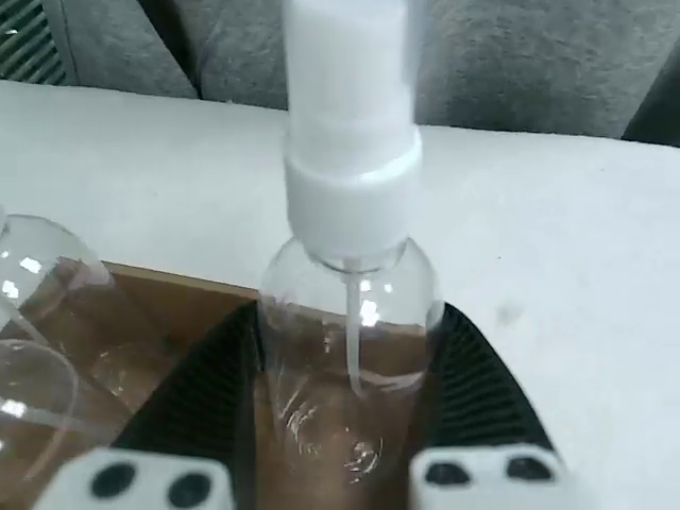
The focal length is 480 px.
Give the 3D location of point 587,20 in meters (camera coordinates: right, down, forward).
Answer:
(0.124, -0.123, 0.252)

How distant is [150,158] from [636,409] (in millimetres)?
274

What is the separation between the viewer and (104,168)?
276 mm

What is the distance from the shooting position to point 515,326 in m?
0.214

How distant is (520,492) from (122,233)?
0.233 meters

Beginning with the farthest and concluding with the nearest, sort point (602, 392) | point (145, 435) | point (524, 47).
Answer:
1. point (524, 47)
2. point (602, 392)
3. point (145, 435)

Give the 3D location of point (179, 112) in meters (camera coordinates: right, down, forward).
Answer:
(-0.108, -0.090, 0.303)

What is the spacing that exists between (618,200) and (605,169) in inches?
0.90

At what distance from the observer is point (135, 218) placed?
0.254 metres

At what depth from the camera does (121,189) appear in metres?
0.266

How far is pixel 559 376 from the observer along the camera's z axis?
0.656ft

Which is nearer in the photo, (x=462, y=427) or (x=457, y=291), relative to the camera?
(x=462, y=427)

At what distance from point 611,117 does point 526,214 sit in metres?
0.106

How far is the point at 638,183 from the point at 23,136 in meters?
0.359

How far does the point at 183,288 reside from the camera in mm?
173

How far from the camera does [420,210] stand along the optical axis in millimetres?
254

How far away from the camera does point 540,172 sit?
0.878 ft

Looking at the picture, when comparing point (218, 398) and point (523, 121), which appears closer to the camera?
point (218, 398)

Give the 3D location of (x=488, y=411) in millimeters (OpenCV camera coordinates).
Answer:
(26, 29, 90)

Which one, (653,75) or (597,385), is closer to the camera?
(597,385)

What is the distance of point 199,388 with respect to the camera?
0.315 feet

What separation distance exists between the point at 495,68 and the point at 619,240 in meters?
0.124

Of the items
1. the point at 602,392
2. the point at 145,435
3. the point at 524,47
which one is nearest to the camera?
the point at 145,435
